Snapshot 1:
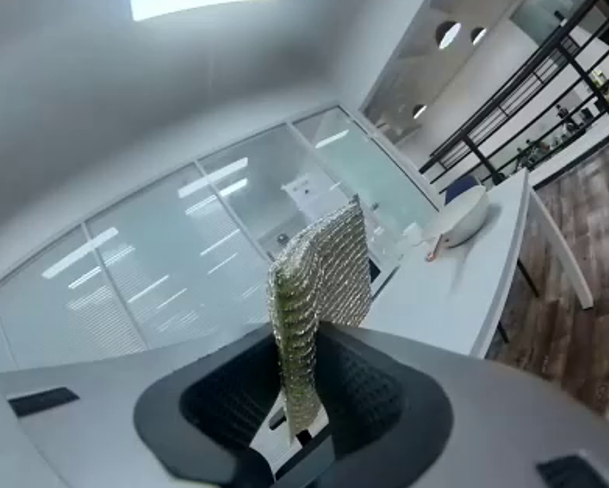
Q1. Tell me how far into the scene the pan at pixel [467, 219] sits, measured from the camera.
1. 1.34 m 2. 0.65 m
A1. 2

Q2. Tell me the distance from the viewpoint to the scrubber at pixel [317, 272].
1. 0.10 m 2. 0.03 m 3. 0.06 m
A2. 1

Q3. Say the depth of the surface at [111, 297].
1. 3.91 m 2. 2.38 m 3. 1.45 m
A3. 3

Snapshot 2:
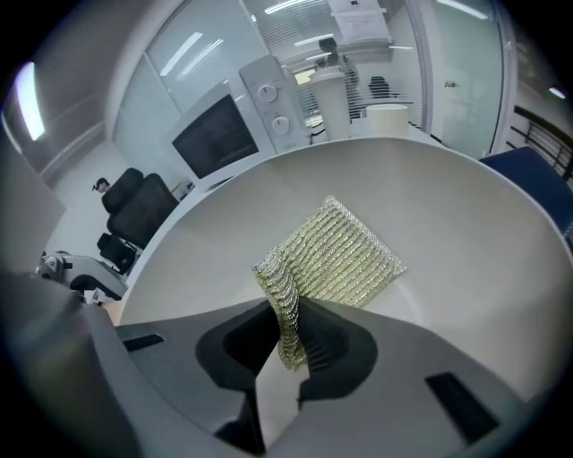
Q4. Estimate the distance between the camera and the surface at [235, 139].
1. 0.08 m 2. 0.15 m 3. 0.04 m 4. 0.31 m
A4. 4

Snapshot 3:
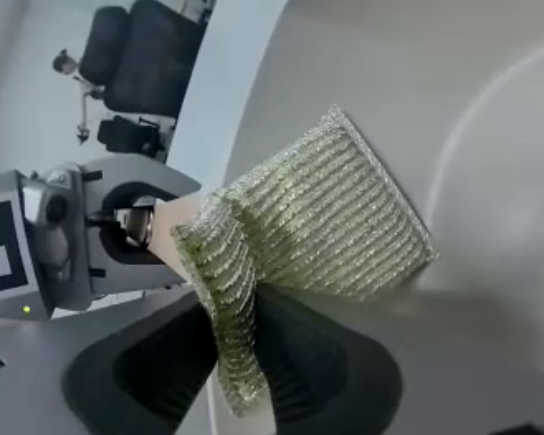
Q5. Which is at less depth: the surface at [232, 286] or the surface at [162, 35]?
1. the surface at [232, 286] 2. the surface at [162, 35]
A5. 1

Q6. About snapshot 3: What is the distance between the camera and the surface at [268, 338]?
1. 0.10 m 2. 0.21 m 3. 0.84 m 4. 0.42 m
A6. 1

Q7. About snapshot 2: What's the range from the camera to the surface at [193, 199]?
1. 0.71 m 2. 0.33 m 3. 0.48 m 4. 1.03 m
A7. 3

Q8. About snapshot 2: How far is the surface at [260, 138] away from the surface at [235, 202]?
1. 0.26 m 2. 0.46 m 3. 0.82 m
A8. 1

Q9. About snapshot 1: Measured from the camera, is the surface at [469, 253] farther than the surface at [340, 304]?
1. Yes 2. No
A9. 1

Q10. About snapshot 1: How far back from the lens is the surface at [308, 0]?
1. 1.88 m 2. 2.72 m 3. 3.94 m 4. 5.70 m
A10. 1

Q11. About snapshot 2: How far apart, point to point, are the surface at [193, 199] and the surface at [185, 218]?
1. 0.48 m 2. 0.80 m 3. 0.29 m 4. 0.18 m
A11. 1

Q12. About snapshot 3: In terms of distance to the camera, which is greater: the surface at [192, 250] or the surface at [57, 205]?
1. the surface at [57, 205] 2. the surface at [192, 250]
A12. 1

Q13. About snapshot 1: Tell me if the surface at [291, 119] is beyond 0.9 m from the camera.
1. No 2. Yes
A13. 2

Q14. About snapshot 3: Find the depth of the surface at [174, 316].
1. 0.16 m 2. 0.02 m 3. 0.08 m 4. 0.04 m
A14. 3

